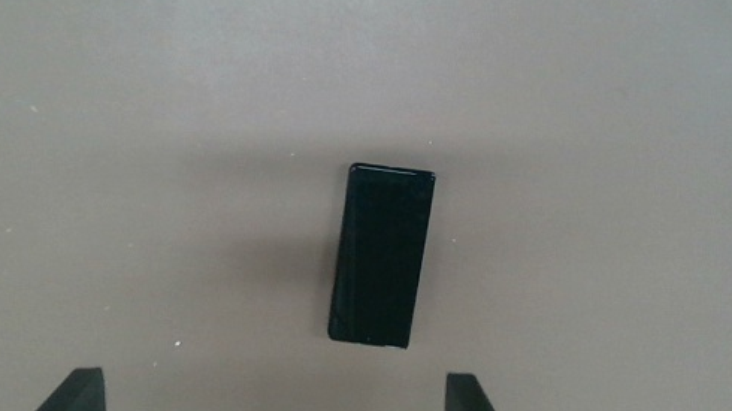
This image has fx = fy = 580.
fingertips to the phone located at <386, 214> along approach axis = 318 millimeters
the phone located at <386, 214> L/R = right
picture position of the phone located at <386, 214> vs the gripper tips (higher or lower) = higher
